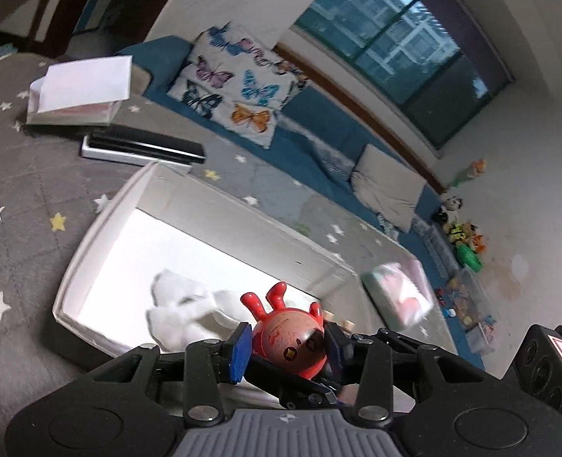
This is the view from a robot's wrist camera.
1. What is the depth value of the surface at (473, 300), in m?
Around 1.67 m.
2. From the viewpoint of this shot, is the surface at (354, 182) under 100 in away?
Yep.
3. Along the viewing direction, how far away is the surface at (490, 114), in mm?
About 2389 mm.
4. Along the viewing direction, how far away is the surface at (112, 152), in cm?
Roughly 32 cm.
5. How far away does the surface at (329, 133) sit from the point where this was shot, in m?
1.93 m.
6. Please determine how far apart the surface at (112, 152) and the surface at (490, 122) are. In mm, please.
About 3342 mm apart.
